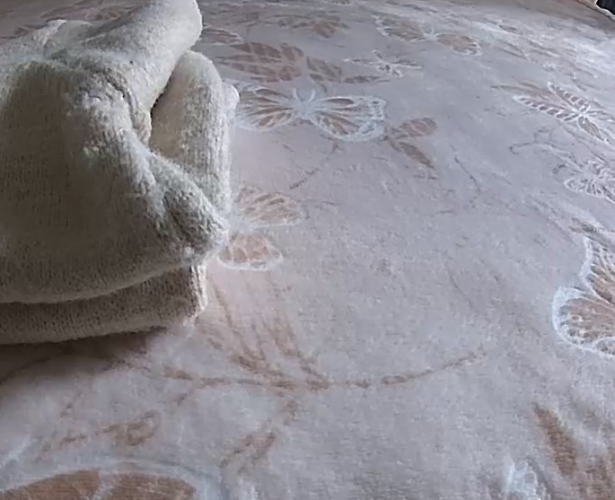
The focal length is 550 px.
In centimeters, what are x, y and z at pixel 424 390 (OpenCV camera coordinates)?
(4.0, 4.5, 17.9)

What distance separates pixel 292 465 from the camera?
0.500 feet

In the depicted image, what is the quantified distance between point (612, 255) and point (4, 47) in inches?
13.45

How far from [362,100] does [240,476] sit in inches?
11.67

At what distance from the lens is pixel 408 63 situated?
1.575 feet

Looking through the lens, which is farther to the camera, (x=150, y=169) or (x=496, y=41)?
(x=496, y=41)

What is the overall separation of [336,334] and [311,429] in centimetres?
4.1

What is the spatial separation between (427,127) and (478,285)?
16.2cm

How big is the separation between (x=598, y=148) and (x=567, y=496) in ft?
1.055

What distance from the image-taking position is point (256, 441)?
0.157 meters

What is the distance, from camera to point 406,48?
52.1 centimetres

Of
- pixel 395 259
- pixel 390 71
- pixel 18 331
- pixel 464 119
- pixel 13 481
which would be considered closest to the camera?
pixel 13 481

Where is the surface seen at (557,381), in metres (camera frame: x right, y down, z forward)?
(0.095, 0.044, 0.190)

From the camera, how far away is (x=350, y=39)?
51.9 cm

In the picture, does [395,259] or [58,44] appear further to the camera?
[58,44]

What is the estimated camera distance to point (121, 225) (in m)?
0.144

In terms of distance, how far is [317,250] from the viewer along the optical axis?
23.3 centimetres

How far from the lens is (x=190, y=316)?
0.191m

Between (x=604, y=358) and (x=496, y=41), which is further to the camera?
(x=496, y=41)

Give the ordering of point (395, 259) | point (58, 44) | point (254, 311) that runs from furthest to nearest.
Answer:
point (58, 44) → point (395, 259) → point (254, 311)

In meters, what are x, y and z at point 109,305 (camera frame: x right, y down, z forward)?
(-0.060, 0.016, 0.162)

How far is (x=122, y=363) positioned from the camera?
0.564 feet

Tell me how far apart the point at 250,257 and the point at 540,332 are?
12.1 centimetres
